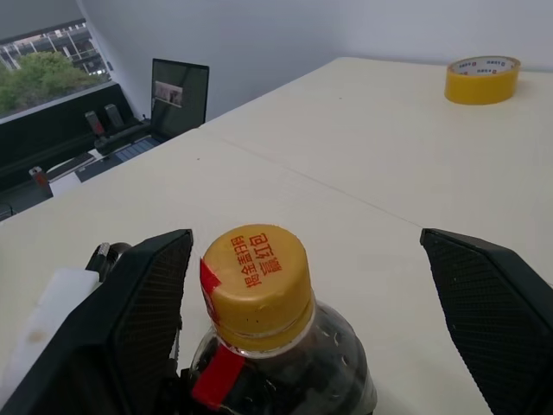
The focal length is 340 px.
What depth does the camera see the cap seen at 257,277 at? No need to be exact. 87 millimetres.
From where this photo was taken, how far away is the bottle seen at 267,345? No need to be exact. 92 millimetres.
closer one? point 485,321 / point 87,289 Point 485,321.
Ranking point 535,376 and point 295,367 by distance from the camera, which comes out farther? Point 295,367.
